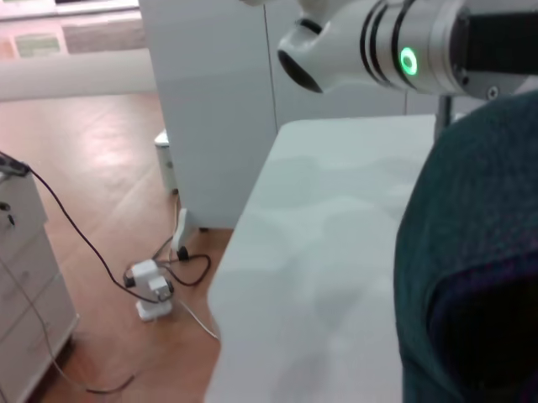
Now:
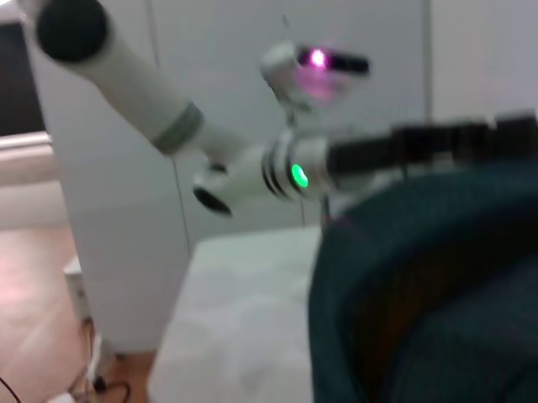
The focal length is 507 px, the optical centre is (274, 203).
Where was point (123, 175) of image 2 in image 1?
[211, 43]
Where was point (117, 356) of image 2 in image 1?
[200, 228]
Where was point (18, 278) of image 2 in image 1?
[114, 143]
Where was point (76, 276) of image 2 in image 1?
[165, 148]
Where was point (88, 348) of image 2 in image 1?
[175, 217]
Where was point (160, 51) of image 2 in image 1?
out of view
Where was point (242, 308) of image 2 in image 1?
[325, 211]
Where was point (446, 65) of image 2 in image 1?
out of view
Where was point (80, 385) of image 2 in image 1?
[165, 253]
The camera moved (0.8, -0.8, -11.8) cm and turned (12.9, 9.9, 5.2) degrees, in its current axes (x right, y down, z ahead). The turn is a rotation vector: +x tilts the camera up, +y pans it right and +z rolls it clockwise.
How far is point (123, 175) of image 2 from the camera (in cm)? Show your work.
Match in image 1: (211, 43)
Lens distortion: small
Without the rotation = (211, 43) rotated by (-12.9, -9.9, -5.2) degrees = (114, 169)
Shift in x = 114 - 123 = -9 px, too small to triangulate
Depth ≈ 160.3 cm
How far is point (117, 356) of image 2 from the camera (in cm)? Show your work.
Match in image 1: (200, 228)
Lens distortion: small
Without the rotation = (200, 228) rotated by (-12.9, -9.9, -5.2) degrees = (110, 361)
Shift in x = 110 - 117 = -7 px, too small to triangulate
Depth ≈ 186.7 cm
